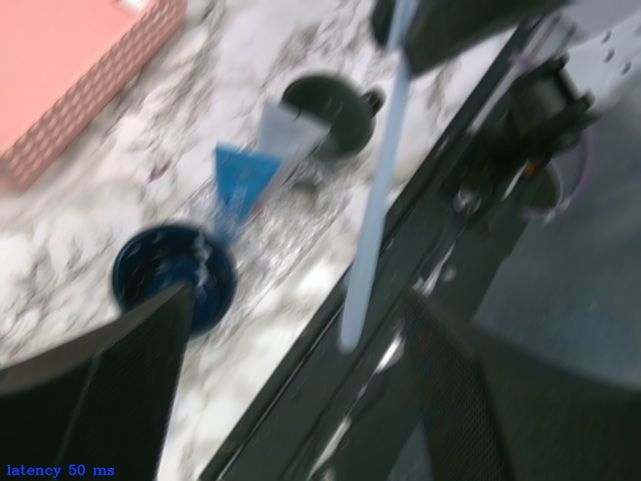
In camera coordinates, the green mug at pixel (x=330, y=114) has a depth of 0.478 m.
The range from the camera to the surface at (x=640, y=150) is 0.671 m.
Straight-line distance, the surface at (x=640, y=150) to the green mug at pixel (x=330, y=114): 0.499 m.
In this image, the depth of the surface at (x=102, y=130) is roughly 0.447 m.
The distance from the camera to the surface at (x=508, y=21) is 0.142 m.
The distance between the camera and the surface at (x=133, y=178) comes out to 0.442 m.
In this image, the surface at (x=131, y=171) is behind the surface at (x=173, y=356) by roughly 0.312 m.
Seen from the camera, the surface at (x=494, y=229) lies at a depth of 0.546 m.
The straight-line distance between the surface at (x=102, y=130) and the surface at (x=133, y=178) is 0.060 m.
